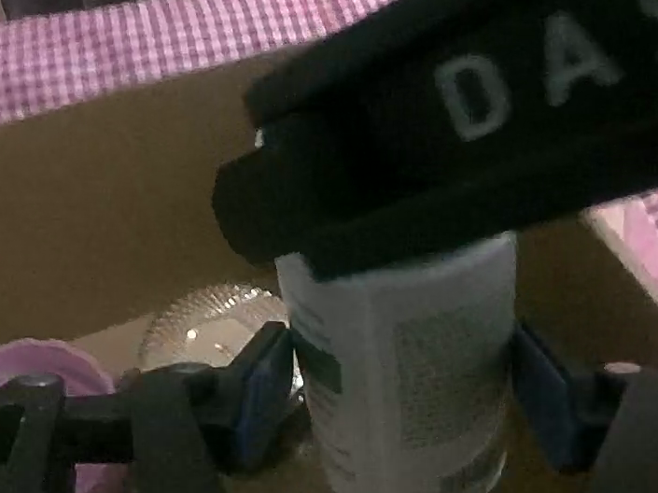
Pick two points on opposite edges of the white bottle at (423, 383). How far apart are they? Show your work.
True size ≈ 4.0 cm
Edges: (304, 395), (507, 375)
Apparent size = √((507 − 304)² + (395 − 375)²) = 204 px
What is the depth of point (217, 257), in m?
0.277
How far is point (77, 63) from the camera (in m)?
0.371
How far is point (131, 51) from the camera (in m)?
0.383
